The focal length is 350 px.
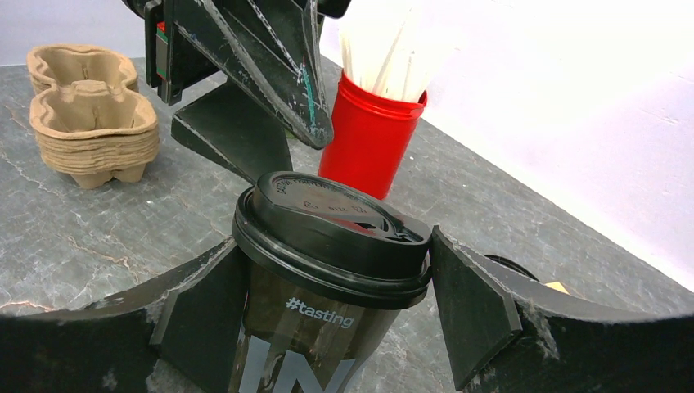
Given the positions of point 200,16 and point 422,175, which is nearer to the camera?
point 200,16

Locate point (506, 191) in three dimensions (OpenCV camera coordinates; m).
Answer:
(0.272, -0.010, 0.596)

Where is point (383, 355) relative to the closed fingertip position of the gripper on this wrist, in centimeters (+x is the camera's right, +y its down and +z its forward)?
(3.7, 12.9, 17.5)

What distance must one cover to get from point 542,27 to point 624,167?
0.258 meters

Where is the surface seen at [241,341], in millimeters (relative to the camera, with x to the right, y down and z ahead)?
(-38, 52, 128)

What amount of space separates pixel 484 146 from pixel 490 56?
0.164 meters

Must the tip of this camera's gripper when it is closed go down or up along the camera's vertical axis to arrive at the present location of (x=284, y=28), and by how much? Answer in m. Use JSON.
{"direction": "up", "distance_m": 0.094}

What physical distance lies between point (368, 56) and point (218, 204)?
0.242 metres

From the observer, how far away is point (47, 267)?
31.0 centimetres

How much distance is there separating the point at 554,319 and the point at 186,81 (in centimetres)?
19.2

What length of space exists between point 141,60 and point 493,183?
0.673m

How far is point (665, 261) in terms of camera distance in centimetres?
54.2

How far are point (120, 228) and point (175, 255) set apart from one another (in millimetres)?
66

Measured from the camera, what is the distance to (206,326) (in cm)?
9.6

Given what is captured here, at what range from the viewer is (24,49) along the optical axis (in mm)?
589

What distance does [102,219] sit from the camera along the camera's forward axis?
362 mm

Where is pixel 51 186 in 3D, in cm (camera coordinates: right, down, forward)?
(-31.6, -1.2, 37.8)

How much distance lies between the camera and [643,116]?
51.5cm

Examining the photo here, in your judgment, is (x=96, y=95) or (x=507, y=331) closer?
(x=507, y=331)

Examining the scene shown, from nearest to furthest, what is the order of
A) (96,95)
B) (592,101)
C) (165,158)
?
(96,95), (165,158), (592,101)

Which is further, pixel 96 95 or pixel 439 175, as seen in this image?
pixel 439 175

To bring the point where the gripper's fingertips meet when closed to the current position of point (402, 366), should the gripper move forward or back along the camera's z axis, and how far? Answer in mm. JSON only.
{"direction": "forward", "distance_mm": 171}

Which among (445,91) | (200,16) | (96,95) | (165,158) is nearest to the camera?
(200,16)

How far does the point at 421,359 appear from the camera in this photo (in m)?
0.331

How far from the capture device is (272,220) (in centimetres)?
11.7

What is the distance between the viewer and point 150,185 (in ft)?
1.353

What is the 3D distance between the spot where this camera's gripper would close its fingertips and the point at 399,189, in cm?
38.8
